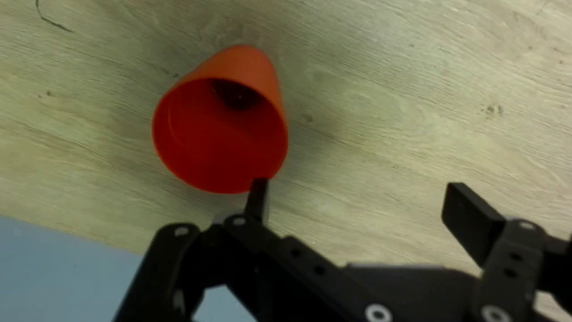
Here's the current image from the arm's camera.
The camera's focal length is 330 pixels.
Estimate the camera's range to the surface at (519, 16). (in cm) Roughly 28.4 centimeters.
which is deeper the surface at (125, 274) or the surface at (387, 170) The surface at (125, 274).
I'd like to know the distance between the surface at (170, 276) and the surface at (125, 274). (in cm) Roughly 42.9 centimeters.
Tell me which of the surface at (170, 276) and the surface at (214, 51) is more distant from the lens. The surface at (214, 51).
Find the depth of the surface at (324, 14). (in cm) Roughly 28.4 centimeters.
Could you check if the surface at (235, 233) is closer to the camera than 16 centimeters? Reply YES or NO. YES.
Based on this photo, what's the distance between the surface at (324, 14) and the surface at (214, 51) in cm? Roughly 10.4 centimeters.
